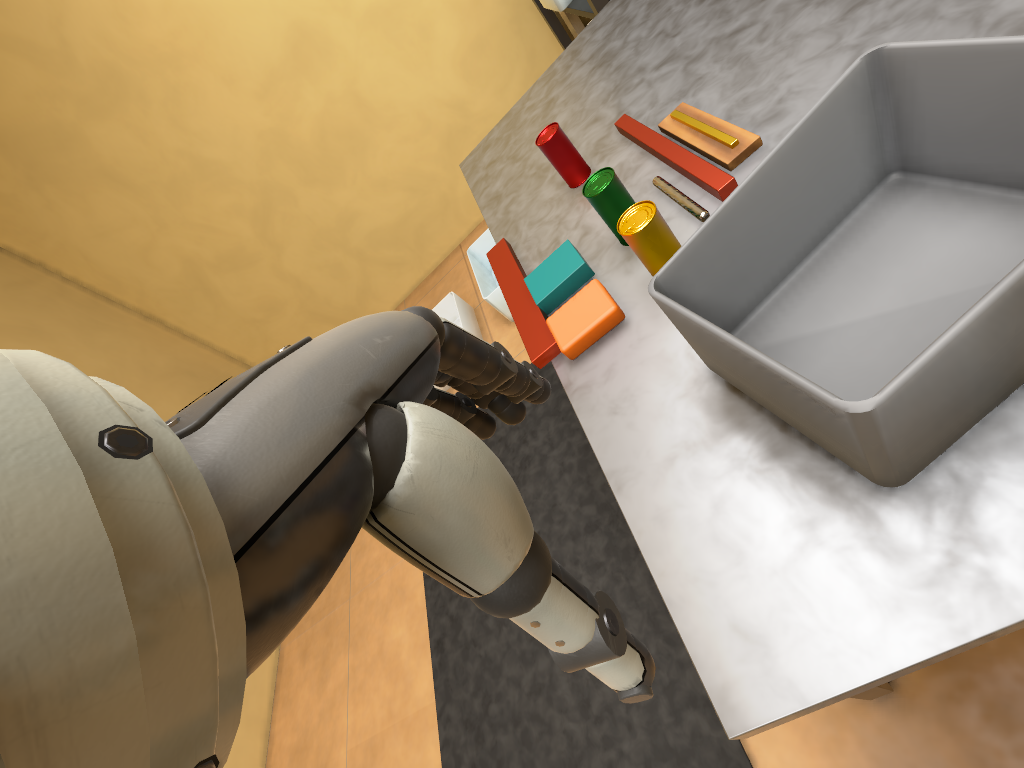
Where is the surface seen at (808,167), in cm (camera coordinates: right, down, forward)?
(33.0, -24.1, 51.1)

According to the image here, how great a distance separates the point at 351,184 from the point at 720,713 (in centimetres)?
311.0

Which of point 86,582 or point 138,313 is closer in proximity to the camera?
point 86,582

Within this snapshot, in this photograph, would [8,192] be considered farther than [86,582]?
Yes

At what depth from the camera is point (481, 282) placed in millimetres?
2426

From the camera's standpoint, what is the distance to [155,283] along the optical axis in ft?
9.75

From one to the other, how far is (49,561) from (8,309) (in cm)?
363.3

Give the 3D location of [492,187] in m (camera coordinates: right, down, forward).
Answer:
(-0.058, -0.584, 1.364)

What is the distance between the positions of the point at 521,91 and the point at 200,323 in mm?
2645

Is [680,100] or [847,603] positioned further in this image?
[680,100]

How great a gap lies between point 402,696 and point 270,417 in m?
2.09

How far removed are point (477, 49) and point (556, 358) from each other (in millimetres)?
2509

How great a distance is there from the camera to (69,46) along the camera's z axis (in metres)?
2.17

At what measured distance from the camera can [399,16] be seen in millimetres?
2378

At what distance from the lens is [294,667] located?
226.9 centimetres

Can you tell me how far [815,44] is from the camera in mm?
768

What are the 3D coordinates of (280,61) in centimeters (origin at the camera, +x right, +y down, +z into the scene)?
(-120.3, -167.6, 238.6)

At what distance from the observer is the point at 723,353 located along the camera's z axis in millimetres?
471

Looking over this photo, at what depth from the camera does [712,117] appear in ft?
2.71

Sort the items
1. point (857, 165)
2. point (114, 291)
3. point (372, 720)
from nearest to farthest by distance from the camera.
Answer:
1. point (857, 165)
2. point (372, 720)
3. point (114, 291)

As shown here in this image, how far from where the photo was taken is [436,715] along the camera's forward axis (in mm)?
1605

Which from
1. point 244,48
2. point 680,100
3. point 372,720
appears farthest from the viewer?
point 244,48

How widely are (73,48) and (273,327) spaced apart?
5.600 ft
